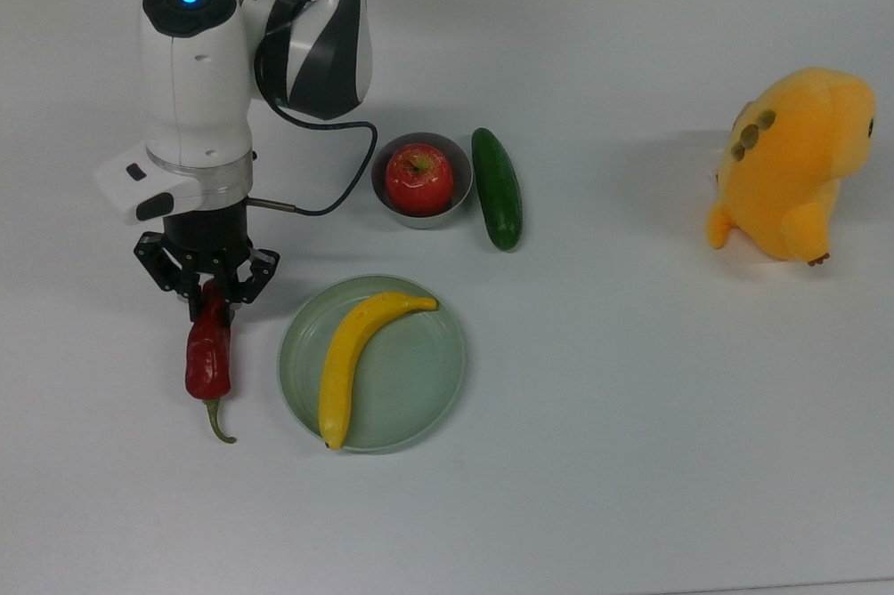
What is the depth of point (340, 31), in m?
0.69
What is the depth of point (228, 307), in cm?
83.0
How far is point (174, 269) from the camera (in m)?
0.81
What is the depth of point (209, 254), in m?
0.78
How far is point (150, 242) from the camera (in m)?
0.78
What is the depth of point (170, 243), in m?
0.77
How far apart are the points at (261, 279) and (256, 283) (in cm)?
0.8
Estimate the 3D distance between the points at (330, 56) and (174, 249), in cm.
25.1
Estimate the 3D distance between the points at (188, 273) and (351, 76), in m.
0.26
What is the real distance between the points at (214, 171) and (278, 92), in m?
0.09
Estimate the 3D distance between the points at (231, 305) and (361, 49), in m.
0.30
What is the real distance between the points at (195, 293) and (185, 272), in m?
0.04
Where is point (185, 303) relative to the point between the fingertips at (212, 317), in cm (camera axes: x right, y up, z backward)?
-2.0, 1.5, 2.3
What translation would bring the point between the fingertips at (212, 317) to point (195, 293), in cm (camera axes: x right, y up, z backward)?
-0.7, 2.6, 2.8
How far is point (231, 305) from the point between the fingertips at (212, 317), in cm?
3.9
